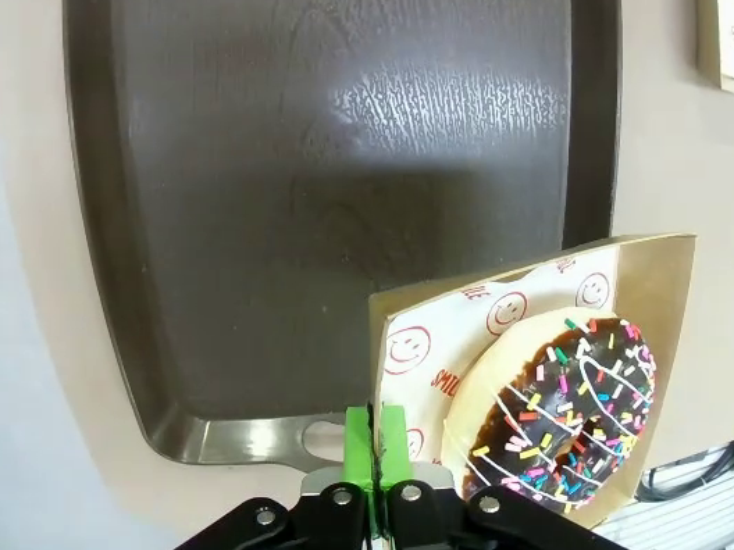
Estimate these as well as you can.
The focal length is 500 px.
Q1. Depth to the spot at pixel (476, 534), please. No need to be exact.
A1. About 9 centimeters

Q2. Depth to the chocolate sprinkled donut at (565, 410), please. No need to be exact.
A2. About 15 centimeters

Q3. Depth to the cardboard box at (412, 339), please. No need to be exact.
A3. About 14 centimeters

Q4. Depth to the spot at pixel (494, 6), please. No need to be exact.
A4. About 23 centimeters

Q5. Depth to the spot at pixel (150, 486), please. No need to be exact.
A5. About 33 centimeters

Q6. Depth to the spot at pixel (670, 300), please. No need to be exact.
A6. About 17 centimeters

